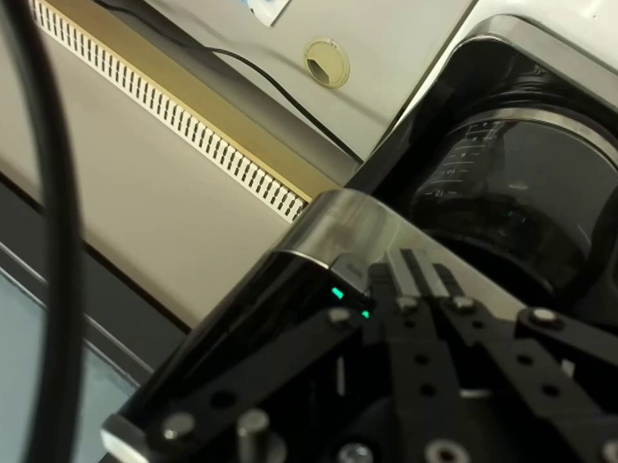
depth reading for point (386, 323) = 120 mm
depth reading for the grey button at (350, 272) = 177 mm
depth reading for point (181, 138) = 666 mm
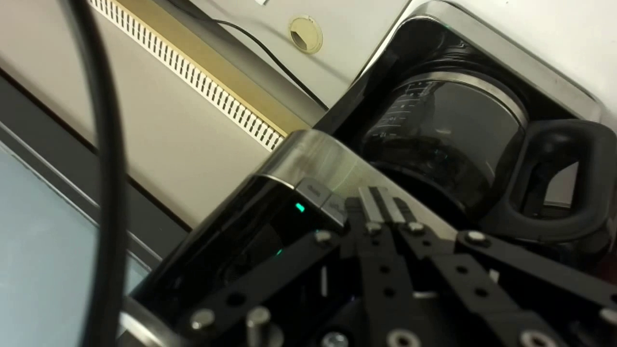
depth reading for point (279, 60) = 684 mm
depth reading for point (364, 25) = 565 mm
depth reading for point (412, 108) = 278 mm
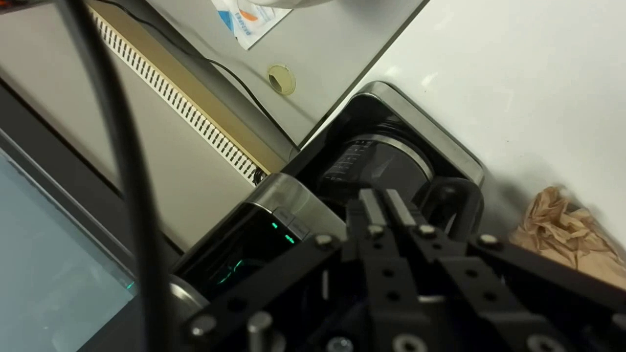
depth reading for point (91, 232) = 568 mm
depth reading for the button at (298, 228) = 286 mm
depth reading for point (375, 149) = 417 mm
